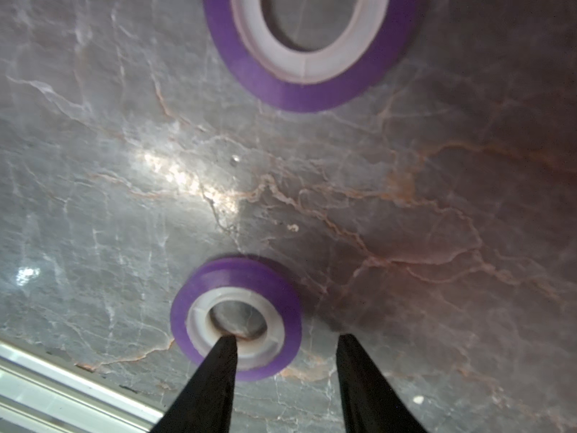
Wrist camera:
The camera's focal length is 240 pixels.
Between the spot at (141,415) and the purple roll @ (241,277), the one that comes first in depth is the purple roll @ (241,277).
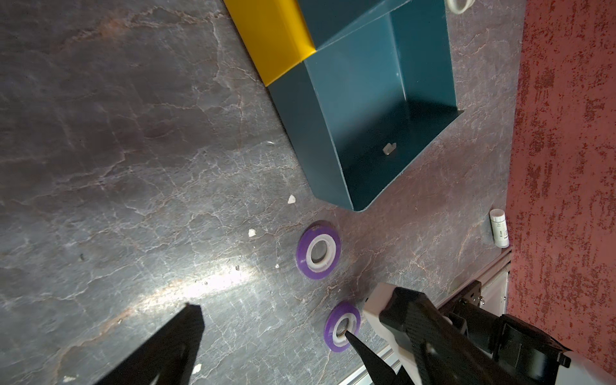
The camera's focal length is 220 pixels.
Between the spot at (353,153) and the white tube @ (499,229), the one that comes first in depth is the spot at (353,153).
